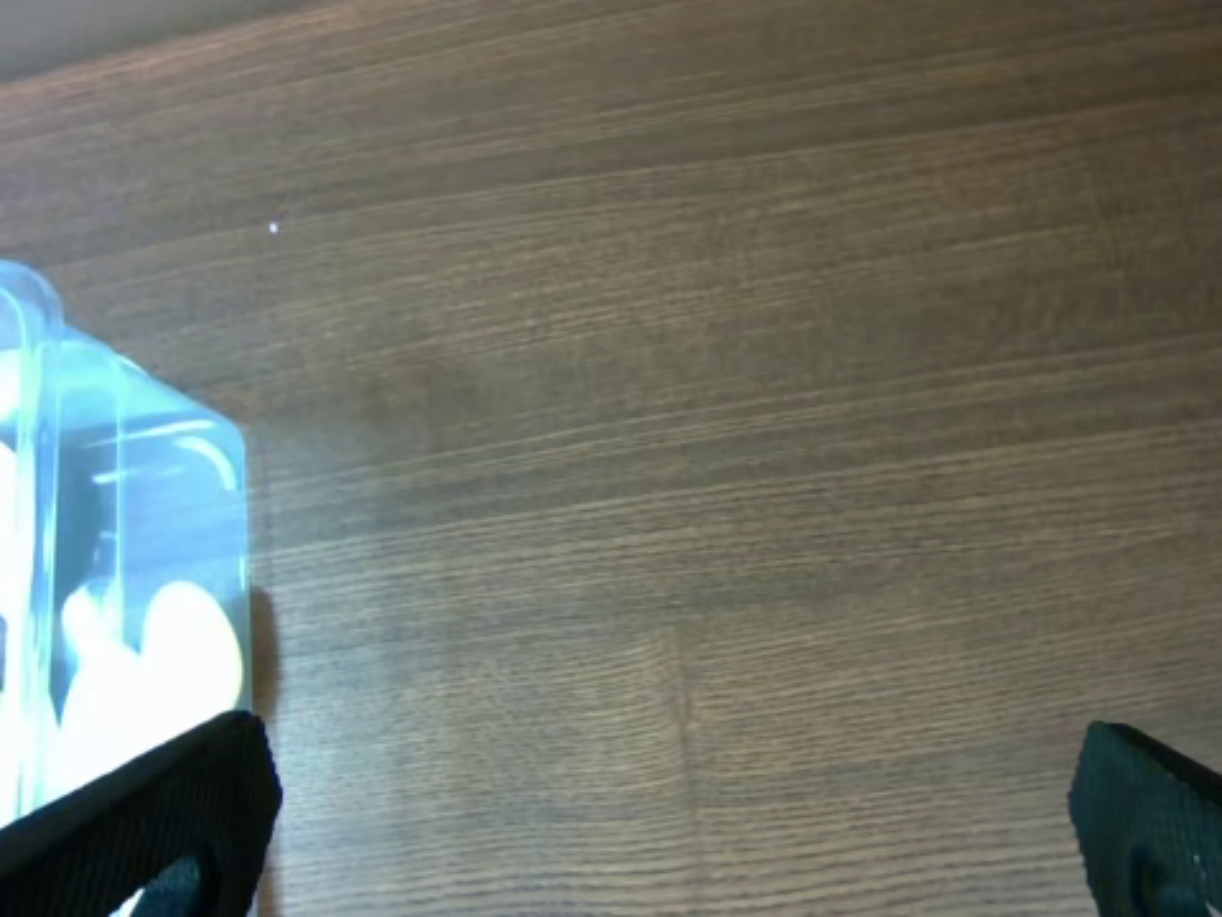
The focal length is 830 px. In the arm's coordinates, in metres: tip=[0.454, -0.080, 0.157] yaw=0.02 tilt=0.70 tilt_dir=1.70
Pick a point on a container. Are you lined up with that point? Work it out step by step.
Container: at (54, 472)
Going straight down, the gripper lands at: (724, 710)
Gap right in the picture ≈ -0.163 m
Gap up in the picture ≈ 0.057 m
Picture right, in the arm's axes = (cos(yaw), sin(yaw)) = (cos(0.02), sin(0.02)) = (1.000, 0.020)
Picture up, in the arm's axes = (-sin(yaw), cos(yaw)) = (-0.020, 1.000)
Move = gap right × picture right + gap up × picture up = -0.163 × (1.000, 0.020) + 0.057 × (-0.020, 1.000) = (-0.164, 0.054) m
New position = tip + move = (0.454, -0.080) + (-0.164, 0.054) = (0.290, -0.026) m
Length of the move = √((-0.164)² + 0.054²) = 0.173 m
Lined up (within 0.02 m)? 0.173 ≥ 0.02, so no
